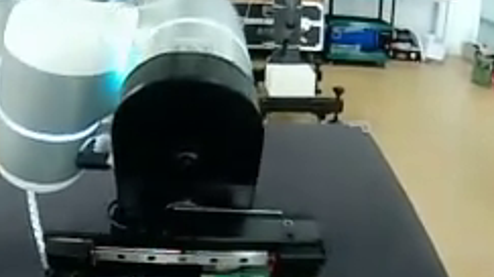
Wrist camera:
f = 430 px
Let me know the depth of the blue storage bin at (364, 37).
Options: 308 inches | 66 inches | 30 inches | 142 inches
142 inches
